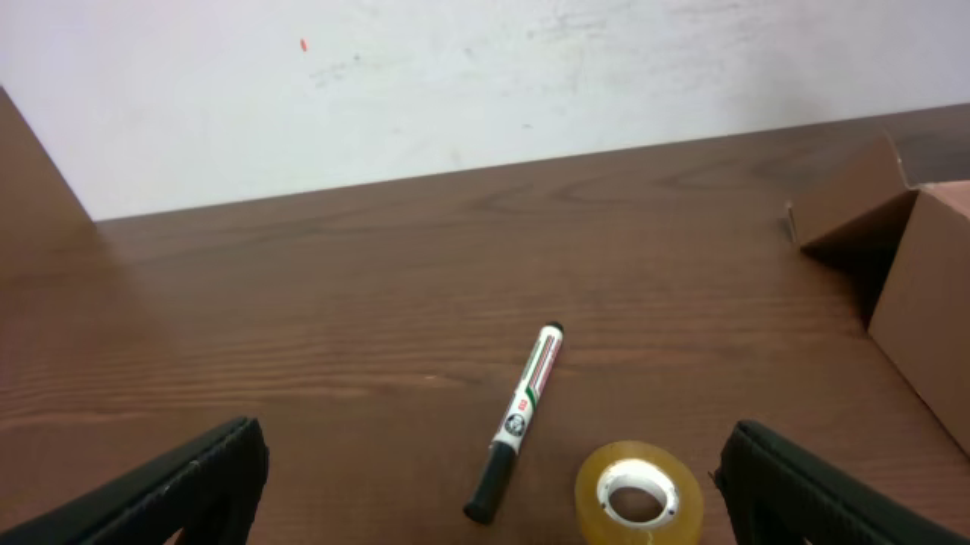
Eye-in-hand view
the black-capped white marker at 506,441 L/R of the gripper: right
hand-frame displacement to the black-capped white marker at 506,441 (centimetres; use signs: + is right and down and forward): [1.1, 12.2, 12.4]
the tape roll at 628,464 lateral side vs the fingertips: right
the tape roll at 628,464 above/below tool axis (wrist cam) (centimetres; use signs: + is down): 11.1
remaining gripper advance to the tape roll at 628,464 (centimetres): 9.8
